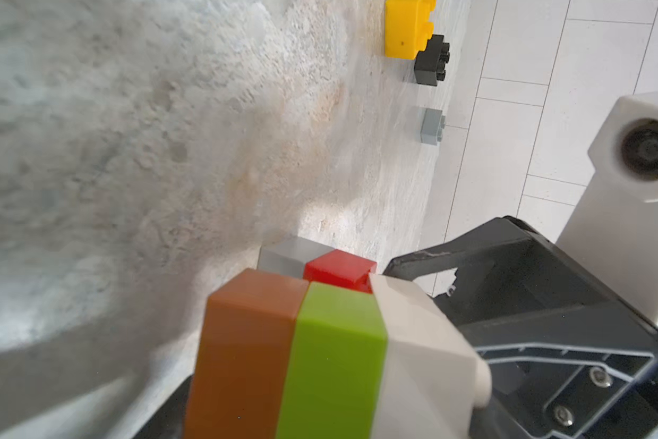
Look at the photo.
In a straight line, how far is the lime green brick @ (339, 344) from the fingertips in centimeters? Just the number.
3.7

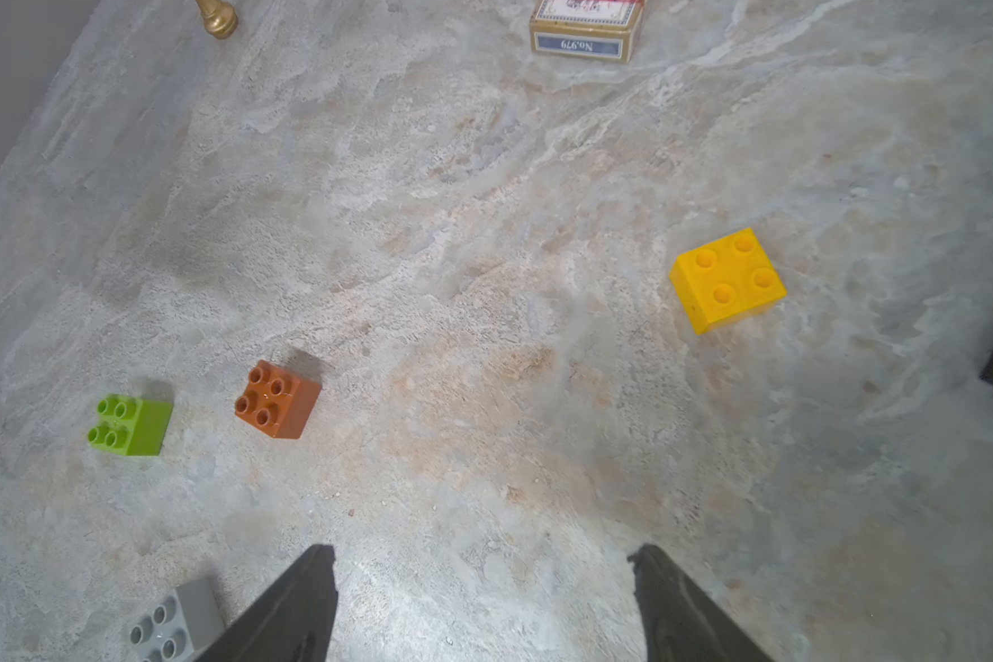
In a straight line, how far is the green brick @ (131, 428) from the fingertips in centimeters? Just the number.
25.5

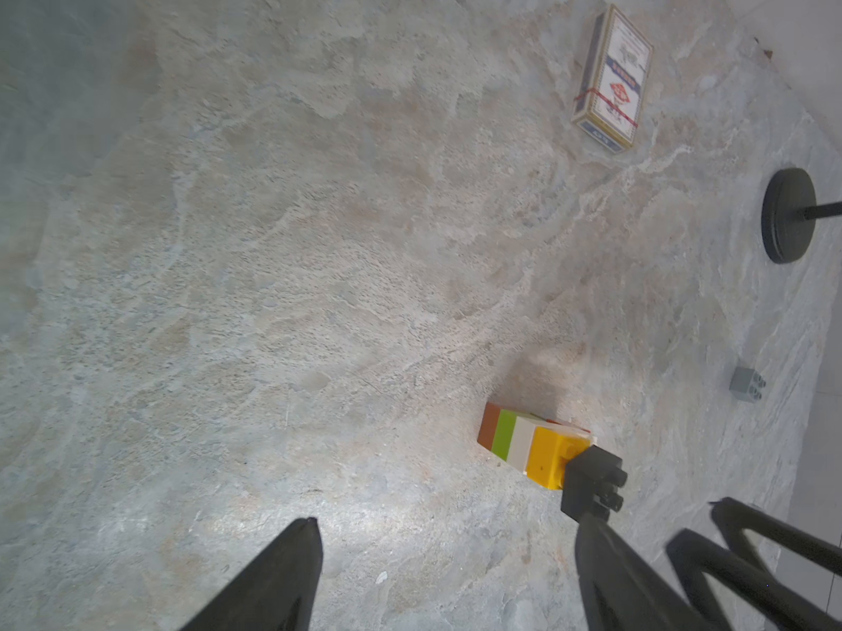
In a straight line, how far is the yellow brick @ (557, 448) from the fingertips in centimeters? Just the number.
13.4

